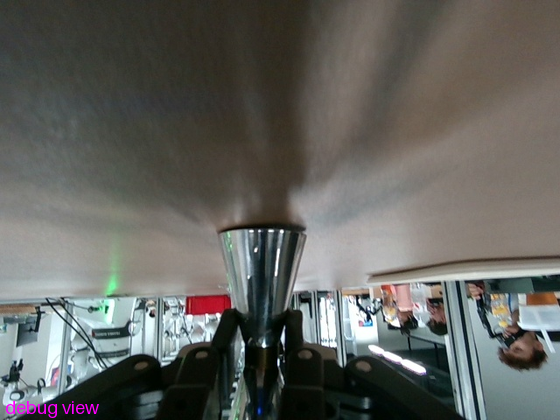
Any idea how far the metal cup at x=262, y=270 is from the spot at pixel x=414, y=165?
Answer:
7.8 centimetres
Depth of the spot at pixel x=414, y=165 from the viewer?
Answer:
8.2 centimetres
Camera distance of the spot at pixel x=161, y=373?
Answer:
11.3 centimetres
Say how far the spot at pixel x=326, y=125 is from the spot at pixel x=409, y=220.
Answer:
9.6 centimetres
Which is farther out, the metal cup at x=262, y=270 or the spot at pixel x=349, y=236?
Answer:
the spot at pixel x=349, y=236
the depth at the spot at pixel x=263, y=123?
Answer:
6.1 centimetres
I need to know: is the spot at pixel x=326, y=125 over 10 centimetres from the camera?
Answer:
no
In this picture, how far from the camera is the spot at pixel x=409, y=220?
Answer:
14.4 centimetres
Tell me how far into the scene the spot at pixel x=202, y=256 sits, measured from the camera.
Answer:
22.9 centimetres
